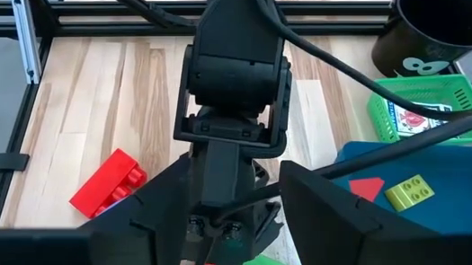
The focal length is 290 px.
Teleop here, how wide is the yellow brick so I can set the jaws, in centimeters?
3.2 centimetres.
How far does the blue tray lie from the point of view of this shot, in centimeters?
40.6 centimetres.
What length does the yellow brick have, in centimeters?
5.9 centimetres.
What's the as-the-crow-flies distance from the blue tray at (460, 150) to the yellow brick at (408, 192), in centimeters?
9.4 centimetres.
